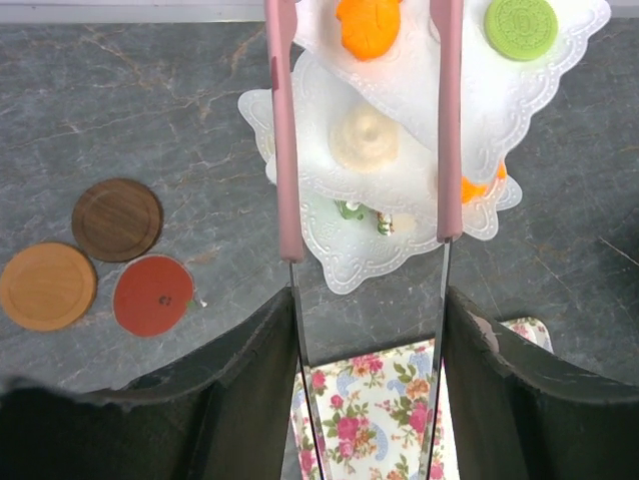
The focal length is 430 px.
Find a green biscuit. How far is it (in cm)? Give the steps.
Location: (520, 47)
Endpoints: (485, 30), (557, 30)
Size in the image = 557 - 485 = 72 px
Real size ≈ 4.4 cm
Distance from the camera = focal length * real size / size in the image = 430 * 4.4 / 72 = 26.3 cm
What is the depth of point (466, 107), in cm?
24.7
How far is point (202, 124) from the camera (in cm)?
48.5
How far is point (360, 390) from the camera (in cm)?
46.8
